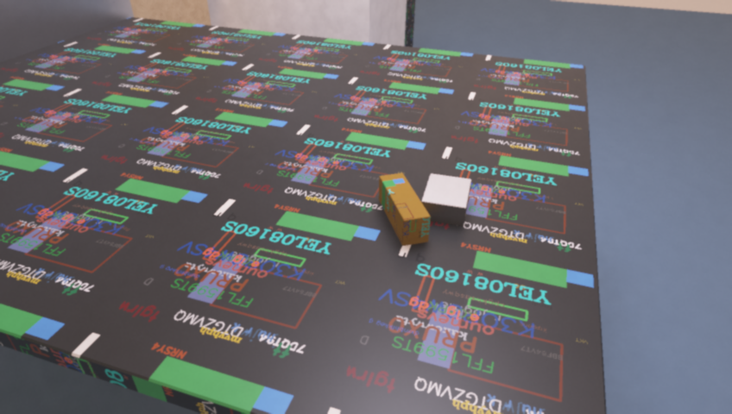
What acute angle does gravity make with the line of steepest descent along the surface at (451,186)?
90 degrees
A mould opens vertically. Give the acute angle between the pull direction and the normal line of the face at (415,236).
90 degrees
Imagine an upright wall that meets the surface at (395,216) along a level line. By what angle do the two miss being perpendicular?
89 degrees
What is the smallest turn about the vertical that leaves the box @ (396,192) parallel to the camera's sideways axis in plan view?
75 degrees
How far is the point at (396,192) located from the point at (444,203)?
6 centimetres
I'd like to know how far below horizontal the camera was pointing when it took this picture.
34 degrees
